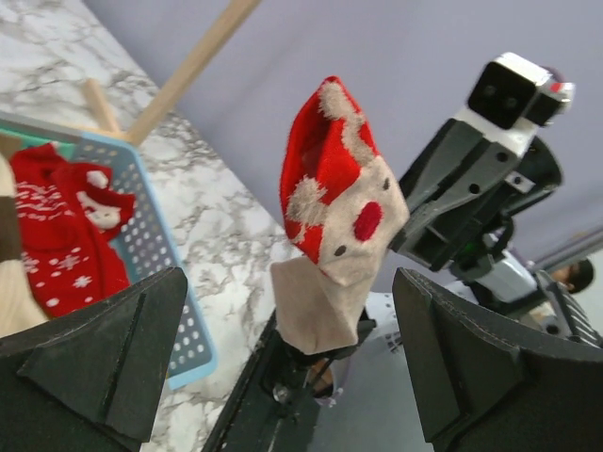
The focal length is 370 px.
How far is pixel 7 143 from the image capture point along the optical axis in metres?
0.35

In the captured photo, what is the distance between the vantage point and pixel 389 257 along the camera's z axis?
0.83m

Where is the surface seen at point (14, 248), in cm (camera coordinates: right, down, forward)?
(-24.5, 1.5, 30.8)

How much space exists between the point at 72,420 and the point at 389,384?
2.596ft

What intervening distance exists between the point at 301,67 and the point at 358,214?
1.940ft

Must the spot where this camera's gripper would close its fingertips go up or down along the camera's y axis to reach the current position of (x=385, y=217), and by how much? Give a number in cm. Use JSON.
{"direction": "up", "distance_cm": 2.6}

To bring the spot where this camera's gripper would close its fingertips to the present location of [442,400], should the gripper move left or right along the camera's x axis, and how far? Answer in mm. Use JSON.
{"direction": "right", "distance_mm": 44}

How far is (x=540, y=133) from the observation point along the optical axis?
658 millimetres

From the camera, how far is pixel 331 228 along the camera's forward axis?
19.5cm

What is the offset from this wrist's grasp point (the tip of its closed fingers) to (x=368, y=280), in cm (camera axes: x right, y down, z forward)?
(4.3, 0.9, 5.9)

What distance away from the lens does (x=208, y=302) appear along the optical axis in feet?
1.73

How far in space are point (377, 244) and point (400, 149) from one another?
571 millimetres

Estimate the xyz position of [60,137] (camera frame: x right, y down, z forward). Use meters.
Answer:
(-0.260, -0.099, 0.389)

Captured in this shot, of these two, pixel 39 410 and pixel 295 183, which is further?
pixel 295 183

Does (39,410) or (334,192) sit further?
(334,192)

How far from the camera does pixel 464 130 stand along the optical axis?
0.873 ft

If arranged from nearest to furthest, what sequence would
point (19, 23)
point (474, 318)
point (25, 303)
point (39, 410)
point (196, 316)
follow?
point (39, 410), point (474, 318), point (25, 303), point (196, 316), point (19, 23)

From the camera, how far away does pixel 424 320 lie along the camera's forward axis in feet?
0.37

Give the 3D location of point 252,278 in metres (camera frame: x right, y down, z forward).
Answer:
(-0.089, 0.082, 0.635)

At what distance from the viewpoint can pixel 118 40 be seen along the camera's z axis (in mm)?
746

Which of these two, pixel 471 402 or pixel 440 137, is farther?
pixel 440 137

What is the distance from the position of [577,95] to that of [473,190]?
21.58 inches

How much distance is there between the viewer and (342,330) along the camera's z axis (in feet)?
0.81

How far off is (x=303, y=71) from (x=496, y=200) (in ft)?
1.77

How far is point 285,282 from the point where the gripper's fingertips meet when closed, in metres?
0.12

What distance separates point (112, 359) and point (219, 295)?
18.47 inches

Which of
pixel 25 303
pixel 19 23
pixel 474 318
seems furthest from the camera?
pixel 19 23
